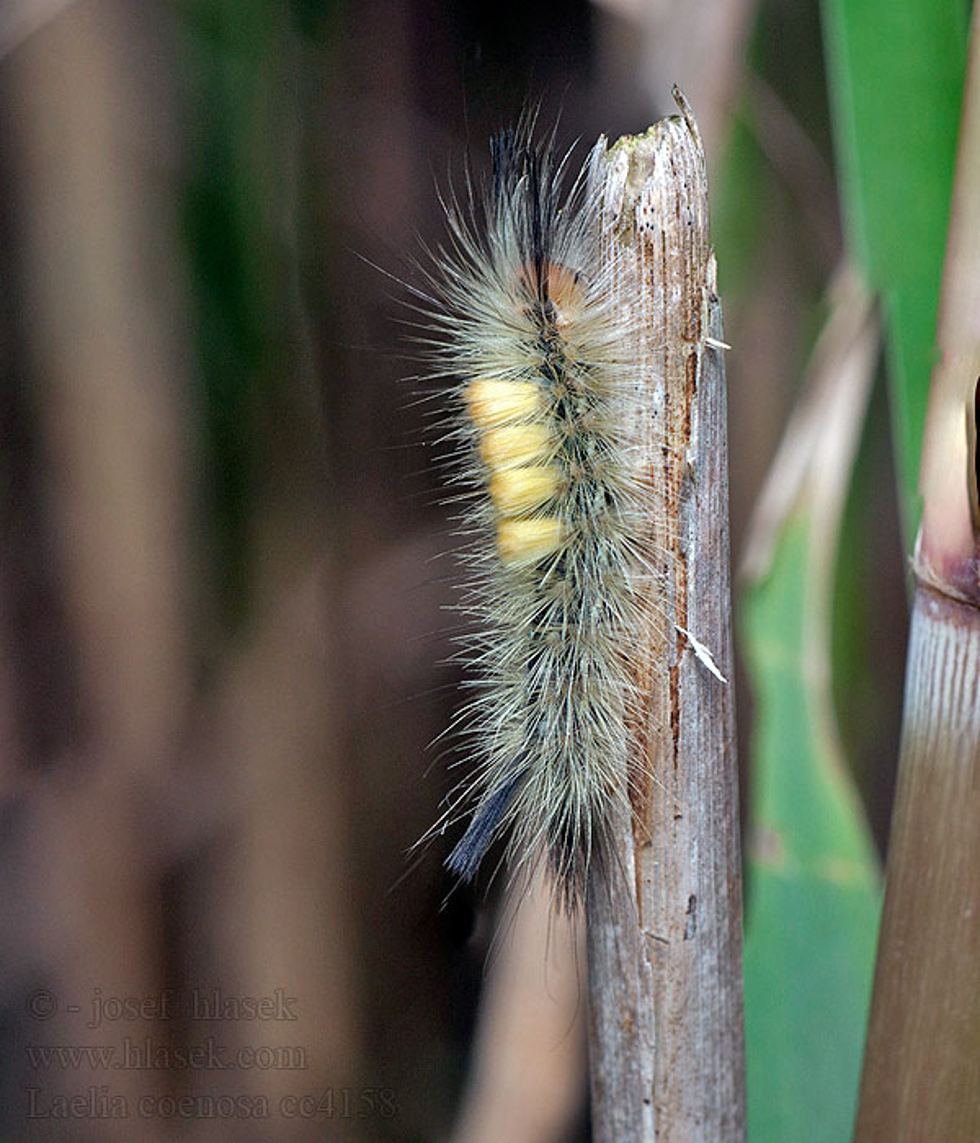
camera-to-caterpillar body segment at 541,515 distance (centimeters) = 7.3
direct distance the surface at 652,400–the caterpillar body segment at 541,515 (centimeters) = 1.0
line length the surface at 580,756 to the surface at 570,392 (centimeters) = 1.7
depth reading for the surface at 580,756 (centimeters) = 7.3
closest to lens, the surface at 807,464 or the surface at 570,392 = surface at 570,392
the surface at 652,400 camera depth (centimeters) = 6.5
